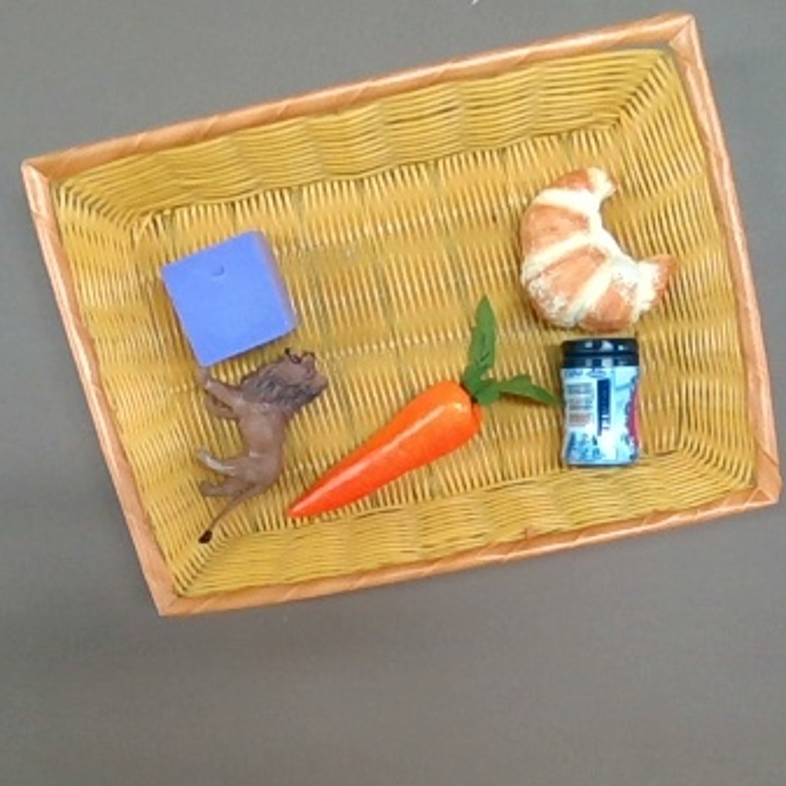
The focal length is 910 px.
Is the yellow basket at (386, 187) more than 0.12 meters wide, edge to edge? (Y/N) Y
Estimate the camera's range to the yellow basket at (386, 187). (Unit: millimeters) about 559 millimeters
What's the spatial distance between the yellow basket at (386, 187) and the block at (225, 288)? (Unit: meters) about 0.12 meters
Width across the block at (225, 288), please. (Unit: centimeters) about 6 centimeters
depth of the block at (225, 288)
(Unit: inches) about 21 inches
